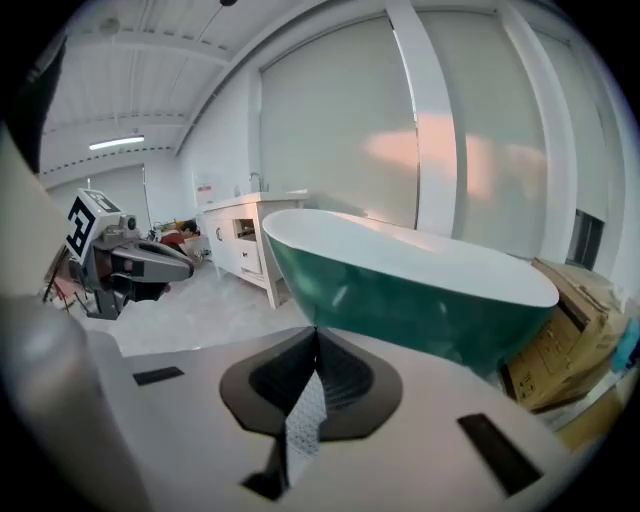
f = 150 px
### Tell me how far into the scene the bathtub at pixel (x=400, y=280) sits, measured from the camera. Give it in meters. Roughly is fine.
0.31 m

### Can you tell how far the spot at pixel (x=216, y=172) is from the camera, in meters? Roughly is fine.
1.85 m

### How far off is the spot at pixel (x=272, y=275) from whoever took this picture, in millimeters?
1022 mm

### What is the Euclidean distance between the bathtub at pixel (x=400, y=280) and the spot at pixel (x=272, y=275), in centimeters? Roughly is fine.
88 cm

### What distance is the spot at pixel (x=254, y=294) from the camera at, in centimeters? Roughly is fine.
124 cm

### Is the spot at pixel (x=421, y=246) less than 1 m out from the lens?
yes

